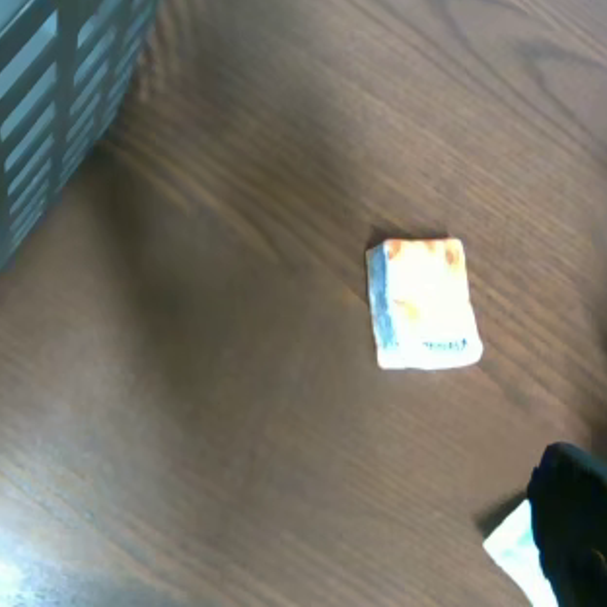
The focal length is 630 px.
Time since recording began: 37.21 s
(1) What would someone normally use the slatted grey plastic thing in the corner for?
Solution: Holding or carrying items
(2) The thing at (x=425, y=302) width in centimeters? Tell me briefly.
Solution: About 5.8 centimeters, judging by the image.
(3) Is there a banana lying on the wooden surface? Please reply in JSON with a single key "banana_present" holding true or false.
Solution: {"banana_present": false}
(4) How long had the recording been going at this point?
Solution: The recording had been going for 37.21 seconds.
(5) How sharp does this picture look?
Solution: Rather soft and blurry
